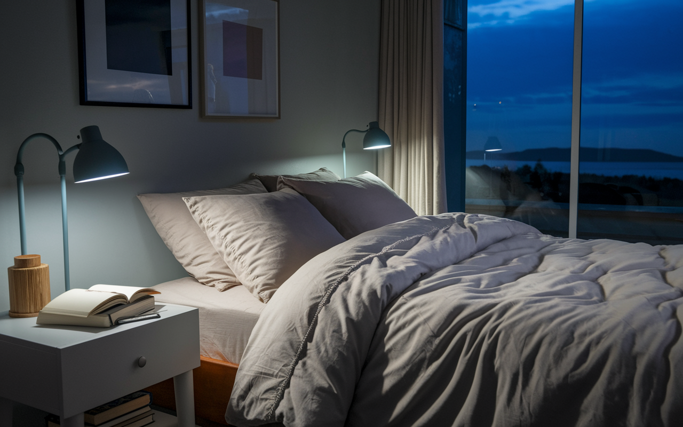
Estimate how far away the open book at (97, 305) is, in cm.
166.0
